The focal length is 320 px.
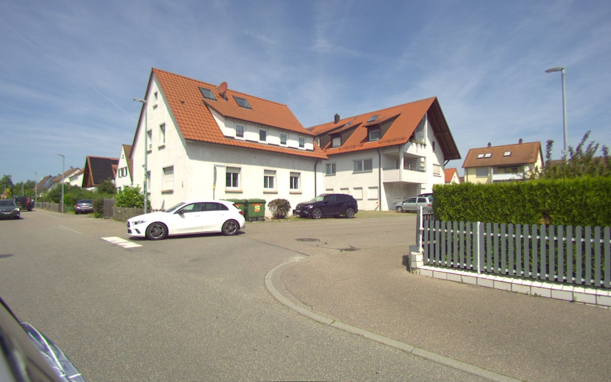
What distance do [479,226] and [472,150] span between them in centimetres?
5929

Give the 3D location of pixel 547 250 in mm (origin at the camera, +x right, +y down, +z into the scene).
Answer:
(3704, 881, 4766)

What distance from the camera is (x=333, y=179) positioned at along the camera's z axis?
35.2 meters

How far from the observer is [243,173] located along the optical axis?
64.8ft

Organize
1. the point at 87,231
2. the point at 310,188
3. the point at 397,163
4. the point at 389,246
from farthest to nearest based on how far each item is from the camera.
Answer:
the point at 397,163, the point at 310,188, the point at 87,231, the point at 389,246

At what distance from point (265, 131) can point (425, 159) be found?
762 inches

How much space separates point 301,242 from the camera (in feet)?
35.9

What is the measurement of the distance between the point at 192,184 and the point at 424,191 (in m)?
26.5

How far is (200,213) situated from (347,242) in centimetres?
564

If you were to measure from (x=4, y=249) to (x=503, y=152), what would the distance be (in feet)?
200

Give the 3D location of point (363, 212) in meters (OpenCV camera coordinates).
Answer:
(6.05, 2.10, 30.58)

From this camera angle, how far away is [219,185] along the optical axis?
18590 mm

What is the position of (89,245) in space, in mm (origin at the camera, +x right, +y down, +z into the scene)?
(-6984, 1772, 10485)

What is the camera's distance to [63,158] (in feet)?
115

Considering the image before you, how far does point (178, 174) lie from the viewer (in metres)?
17.8

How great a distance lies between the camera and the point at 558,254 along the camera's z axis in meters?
4.91

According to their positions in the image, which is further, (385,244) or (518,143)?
(518,143)

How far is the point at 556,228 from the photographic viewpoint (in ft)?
15.3

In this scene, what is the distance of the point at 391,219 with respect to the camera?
73.2ft

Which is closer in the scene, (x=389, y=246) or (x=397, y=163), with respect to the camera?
(x=389, y=246)

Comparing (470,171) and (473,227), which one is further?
(470,171)

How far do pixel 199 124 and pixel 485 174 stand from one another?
49.3 metres

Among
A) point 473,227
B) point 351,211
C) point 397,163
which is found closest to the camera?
point 473,227
